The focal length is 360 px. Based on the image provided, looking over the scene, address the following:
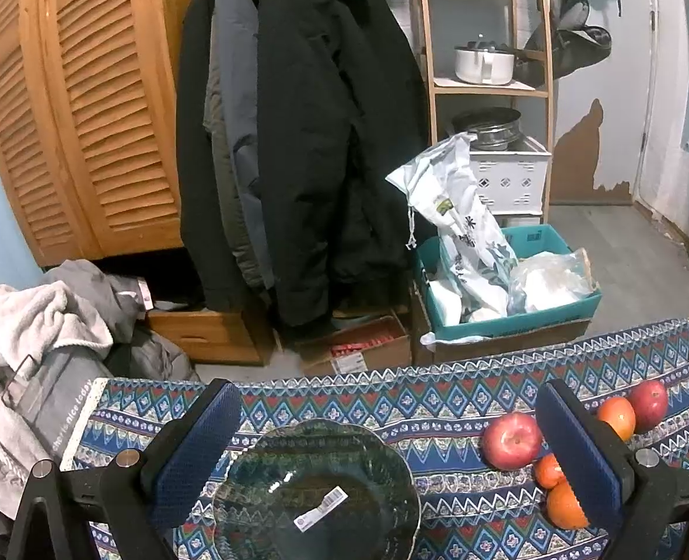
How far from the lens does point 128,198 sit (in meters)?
0.72

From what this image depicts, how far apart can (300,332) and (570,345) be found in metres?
0.69

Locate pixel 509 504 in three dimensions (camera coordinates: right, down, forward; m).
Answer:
(0.183, 0.264, 0.325)

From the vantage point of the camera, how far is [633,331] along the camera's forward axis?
45.4 cm

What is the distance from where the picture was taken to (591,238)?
1320 millimetres

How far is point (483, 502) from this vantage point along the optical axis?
13.09 inches

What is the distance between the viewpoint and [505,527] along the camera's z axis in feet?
0.99

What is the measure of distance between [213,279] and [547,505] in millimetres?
695

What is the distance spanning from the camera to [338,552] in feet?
1.05

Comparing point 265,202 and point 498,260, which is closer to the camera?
point 265,202

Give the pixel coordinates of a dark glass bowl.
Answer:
(318, 515)

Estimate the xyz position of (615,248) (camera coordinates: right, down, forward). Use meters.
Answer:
(1.175, -0.138, 1.235)

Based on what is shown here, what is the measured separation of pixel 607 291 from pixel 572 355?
86.0cm

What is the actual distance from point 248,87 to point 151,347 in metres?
0.74

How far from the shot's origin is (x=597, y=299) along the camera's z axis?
0.58m

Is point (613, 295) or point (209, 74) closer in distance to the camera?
point (209, 74)

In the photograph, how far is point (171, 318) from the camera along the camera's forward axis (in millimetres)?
941

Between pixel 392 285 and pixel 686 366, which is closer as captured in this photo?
pixel 686 366
